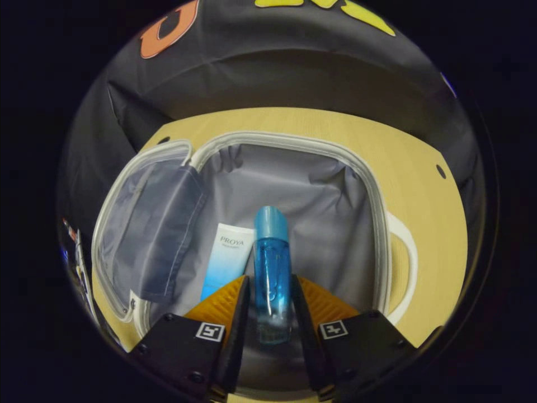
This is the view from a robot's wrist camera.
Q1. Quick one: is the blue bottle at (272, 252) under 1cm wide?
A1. no

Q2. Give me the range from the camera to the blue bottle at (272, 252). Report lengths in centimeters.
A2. 14.2

